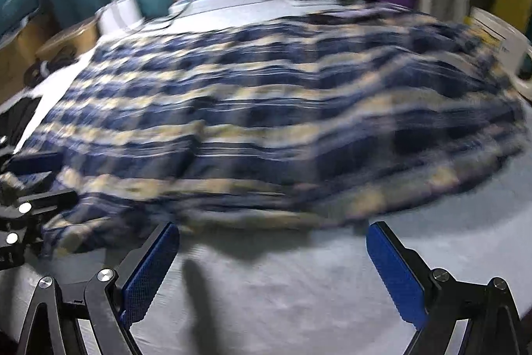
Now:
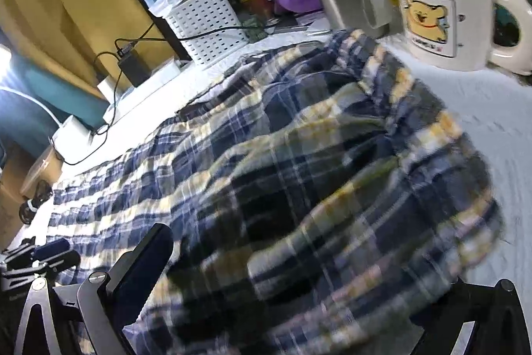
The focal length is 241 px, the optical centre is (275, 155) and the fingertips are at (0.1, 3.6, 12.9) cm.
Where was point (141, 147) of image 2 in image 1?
[258, 26]
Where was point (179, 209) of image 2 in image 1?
[331, 71]
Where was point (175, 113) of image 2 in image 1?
[305, 15]
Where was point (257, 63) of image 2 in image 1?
[398, 12]
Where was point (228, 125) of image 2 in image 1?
[380, 36]
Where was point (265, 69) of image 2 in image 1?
[408, 18]
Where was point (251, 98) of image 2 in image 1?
[396, 29]
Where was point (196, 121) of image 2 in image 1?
[326, 27]
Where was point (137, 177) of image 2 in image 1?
[260, 45]
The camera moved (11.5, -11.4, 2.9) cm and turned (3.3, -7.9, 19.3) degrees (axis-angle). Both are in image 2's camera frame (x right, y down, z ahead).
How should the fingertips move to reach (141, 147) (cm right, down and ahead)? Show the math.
Same point in image 1: (258, 26)
Lens distortion: too large to triangulate
Depth by eye ≈ 22.6 cm
Right of the camera ≈ -14.3 cm
Down from the camera ≈ -0.8 cm
Offset = (right, down, depth) − fingertips = (-14.3, -0.8, 22.6) − (0.1, 3.6, 12.9) = (-14.4, -4.4, 9.7) cm
Between the fingers? no
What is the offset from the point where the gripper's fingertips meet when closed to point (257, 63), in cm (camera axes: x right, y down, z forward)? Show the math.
Same point in image 1: (398, 12)
Lens distortion: too large to triangulate
Depth by eye ≈ 16.0 cm
Right of the camera ≈ -1.3 cm
Down from the camera ≈ -6.5 cm
Offset = (right, down, depth) − fingertips = (-1.3, -6.5, 16.0) − (0.1, 3.6, 12.9) = (-1.4, -10.1, 3.1) cm
Between the fingers? no
